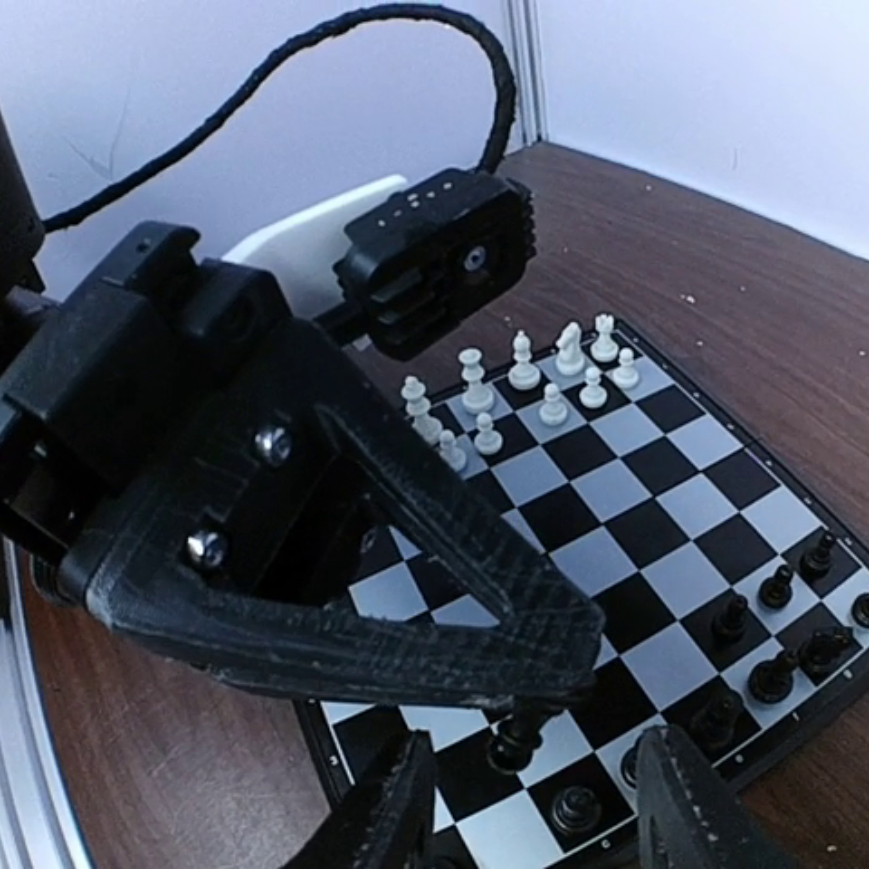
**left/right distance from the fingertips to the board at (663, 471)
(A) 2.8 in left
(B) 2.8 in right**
(B)

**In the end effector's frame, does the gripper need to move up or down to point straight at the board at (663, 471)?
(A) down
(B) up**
(A)

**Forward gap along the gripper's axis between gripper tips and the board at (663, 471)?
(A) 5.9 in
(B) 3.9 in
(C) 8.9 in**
(C)

